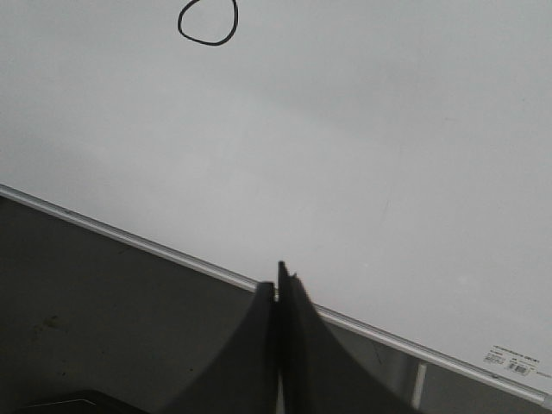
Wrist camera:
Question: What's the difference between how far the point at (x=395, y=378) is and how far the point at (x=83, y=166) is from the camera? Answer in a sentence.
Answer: Taking the point at (x=83, y=166) as the reference, the point at (x=395, y=378) is farther away by 616 mm.

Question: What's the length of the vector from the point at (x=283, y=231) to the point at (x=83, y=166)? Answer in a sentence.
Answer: The distance of the point at (x=283, y=231) from the point at (x=83, y=166) is about 241 mm.

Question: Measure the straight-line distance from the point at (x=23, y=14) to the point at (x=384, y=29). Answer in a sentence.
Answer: distance from the point at (x=23, y=14) to the point at (x=384, y=29) is roughly 346 mm

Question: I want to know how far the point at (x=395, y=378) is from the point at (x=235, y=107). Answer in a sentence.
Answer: In the real scene, the point at (x=395, y=378) and the point at (x=235, y=107) are separated by 961 mm, point to point.

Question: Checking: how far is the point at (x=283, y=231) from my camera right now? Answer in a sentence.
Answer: The z-distance from the camera to the point at (x=283, y=231) is 449 mm.

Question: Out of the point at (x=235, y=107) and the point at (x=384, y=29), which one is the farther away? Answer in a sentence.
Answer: Of the point at (x=235, y=107) and the point at (x=384, y=29), the one farther from the camera is the point at (x=235, y=107).

